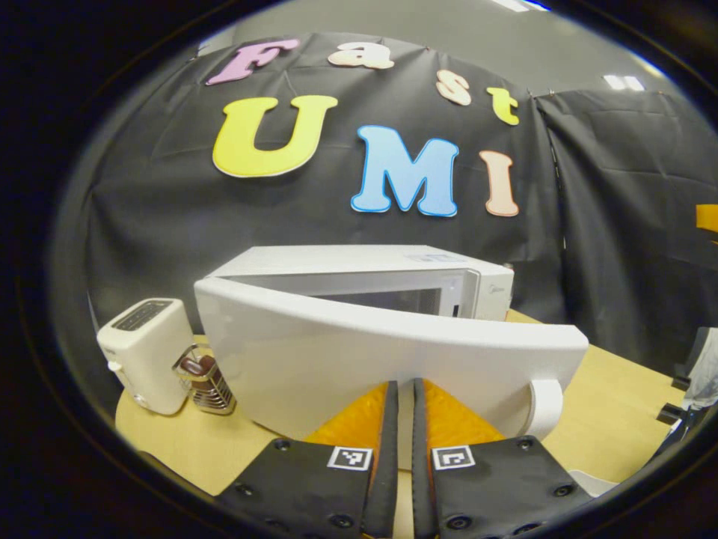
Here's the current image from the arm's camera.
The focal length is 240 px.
<question>How far back from the lens is point [476, 260]?</question>
<answer>15.5 inches</answer>
<question>Depth reading at point [277, 129]?</question>
<answer>21.7 inches</answer>
<question>Estimate the camera's range to point [477, 334].</question>
<answer>5.0 inches</answer>
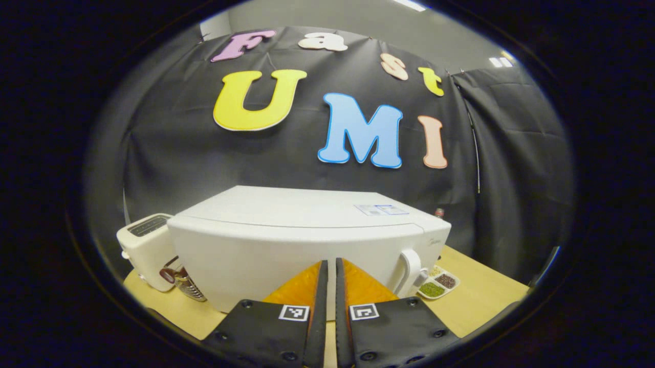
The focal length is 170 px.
<question>How far back from the lens is the white microwave near [307, 245]?</question>
<answer>6.4 inches</answer>
<question>Depth reading at the small sticker near [384, 208]?</question>
<answer>12.2 inches</answer>
<question>Estimate the camera's range to point [194, 206].</question>
<answer>7.6 inches</answer>
